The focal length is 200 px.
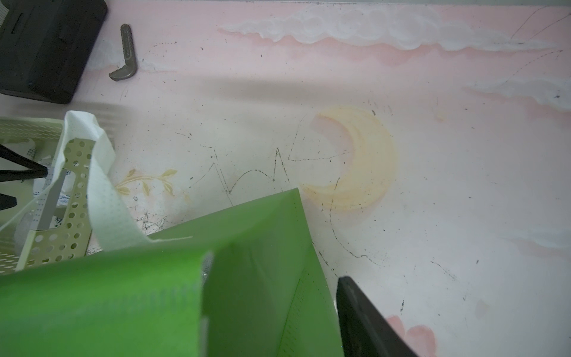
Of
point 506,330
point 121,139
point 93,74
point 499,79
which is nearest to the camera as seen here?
point 506,330

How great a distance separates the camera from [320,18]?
35.5 centimetres

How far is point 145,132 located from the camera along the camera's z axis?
36.5 centimetres

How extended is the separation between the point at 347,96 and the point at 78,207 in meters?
0.448

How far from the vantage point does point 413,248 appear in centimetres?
26.1

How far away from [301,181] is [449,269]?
214 millimetres

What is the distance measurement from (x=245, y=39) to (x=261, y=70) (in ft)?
0.241

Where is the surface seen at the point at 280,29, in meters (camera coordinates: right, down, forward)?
(-0.003, -0.246, 0.364)

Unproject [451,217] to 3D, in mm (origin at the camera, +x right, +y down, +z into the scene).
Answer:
(221, 53, 262)

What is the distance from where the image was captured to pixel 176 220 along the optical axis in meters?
0.321

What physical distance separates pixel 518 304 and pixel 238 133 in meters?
0.418

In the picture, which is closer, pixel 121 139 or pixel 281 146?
pixel 281 146

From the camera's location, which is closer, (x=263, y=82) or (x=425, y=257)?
(x=425, y=257)

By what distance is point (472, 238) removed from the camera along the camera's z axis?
0.254 m

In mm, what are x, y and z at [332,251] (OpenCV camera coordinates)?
(69, 99, 276)

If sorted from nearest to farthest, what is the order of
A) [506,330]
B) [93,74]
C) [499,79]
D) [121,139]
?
1. [506,330]
2. [499,79]
3. [121,139]
4. [93,74]

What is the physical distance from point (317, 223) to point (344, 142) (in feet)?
0.396

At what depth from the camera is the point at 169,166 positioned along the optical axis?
343mm

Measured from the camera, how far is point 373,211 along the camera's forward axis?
10.96 inches

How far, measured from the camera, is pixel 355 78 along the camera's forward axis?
1.058 ft

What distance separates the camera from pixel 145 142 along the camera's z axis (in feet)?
1.183

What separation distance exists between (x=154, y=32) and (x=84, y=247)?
0.395m

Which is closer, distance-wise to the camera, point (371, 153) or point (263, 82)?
point (371, 153)
